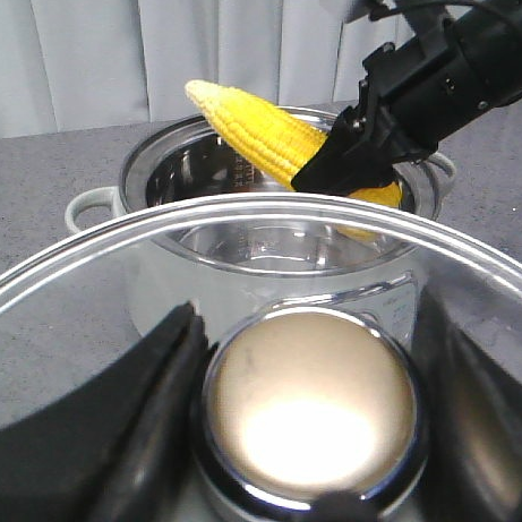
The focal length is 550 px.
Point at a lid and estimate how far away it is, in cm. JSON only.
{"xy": [298, 319], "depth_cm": 11.3}
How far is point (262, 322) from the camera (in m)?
0.112
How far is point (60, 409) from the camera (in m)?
0.077
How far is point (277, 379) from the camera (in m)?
0.100
